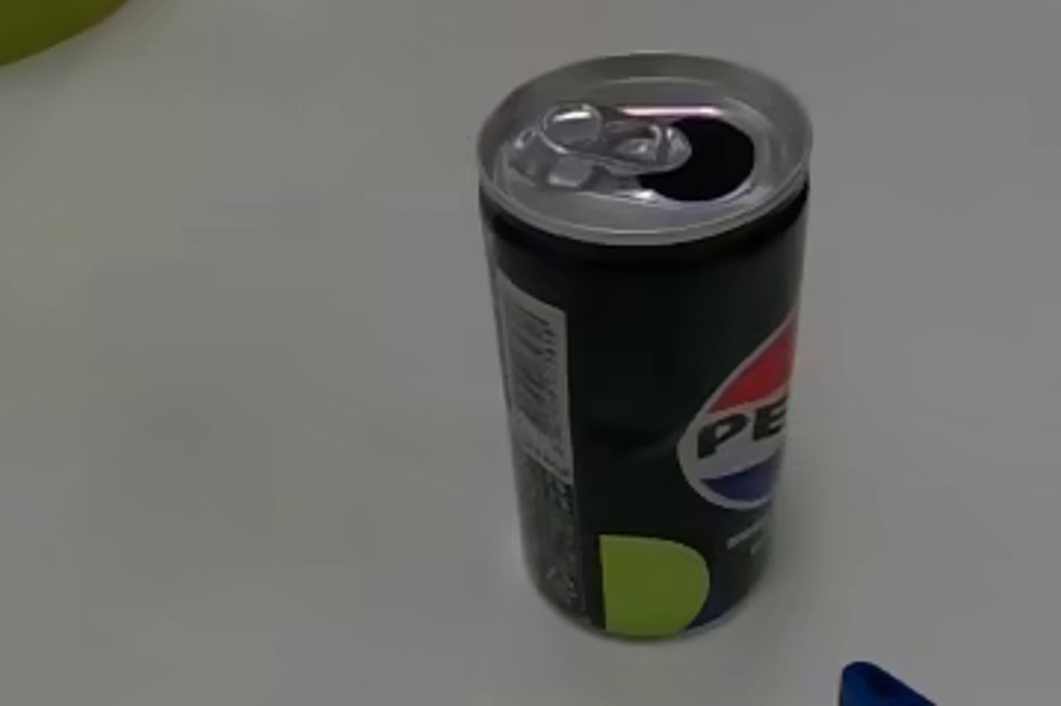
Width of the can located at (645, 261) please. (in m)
Just about 0.049 metres.
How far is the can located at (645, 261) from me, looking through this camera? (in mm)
About 171 millimetres.
